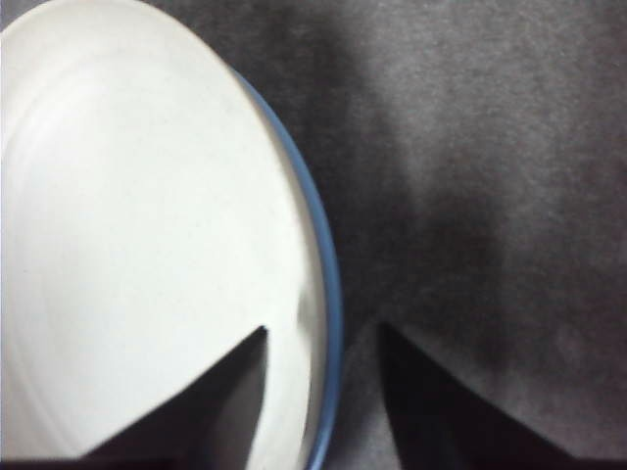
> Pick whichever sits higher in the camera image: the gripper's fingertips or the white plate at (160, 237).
The white plate at (160, 237) is higher in the camera image.
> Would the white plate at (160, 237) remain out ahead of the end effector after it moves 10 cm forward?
No.
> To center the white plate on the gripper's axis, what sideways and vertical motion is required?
To line the gripper up with the white plate, it should move 6.2 cm to the left and 1.0 cm up.
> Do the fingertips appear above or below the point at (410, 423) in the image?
In the image, the fingertips are above the point at (410, 423).
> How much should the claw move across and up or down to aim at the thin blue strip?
Before approaching the thin blue strip, the arm must first move 0.2 cm to the left and 3.3 cm up.
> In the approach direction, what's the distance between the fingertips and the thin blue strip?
Moving straight along its axis, the tool tip reaches the level of the thin blue strip after 0.9 cm.
